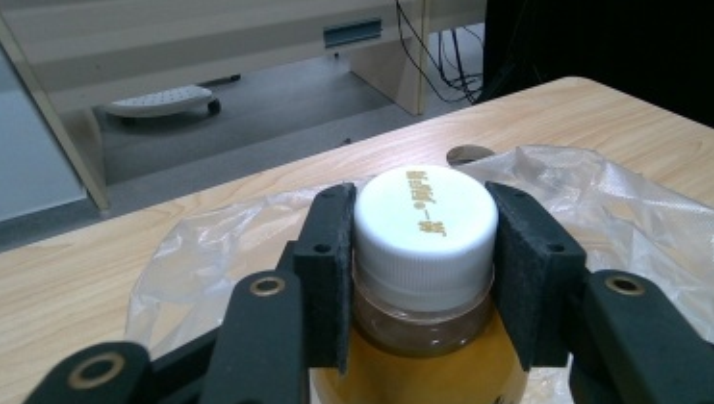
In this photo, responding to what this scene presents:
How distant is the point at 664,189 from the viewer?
223 mm

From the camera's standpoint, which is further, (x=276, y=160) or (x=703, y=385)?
(x=276, y=160)

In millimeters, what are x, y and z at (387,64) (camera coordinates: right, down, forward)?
(129, -570, 1716)

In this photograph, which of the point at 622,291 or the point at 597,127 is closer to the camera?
the point at 622,291

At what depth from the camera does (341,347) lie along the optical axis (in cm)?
7.7

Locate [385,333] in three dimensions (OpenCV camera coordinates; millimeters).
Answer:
(6, 25, 79)

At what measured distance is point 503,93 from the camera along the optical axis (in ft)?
4.58

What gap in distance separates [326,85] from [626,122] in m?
1.62

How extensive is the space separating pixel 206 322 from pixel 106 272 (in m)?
0.16

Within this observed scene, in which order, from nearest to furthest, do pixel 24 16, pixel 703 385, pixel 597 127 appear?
1. pixel 703 385
2. pixel 597 127
3. pixel 24 16

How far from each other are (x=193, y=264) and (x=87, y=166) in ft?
4.19

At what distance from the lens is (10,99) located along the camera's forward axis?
3.399ft

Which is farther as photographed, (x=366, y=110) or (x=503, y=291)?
(x=366, y=110)

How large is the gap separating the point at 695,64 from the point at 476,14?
2.455 ft

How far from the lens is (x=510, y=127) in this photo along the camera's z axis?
0.43m

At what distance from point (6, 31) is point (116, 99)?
26.0 cm

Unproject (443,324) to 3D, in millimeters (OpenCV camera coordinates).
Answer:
(16, 22, 76)

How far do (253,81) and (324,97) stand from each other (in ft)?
1.30

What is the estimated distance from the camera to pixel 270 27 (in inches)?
49.12

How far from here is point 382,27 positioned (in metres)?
1.41

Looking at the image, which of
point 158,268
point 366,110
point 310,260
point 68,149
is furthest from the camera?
point 366,110

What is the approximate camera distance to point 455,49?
1669 millimetres

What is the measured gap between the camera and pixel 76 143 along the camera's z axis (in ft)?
3.97
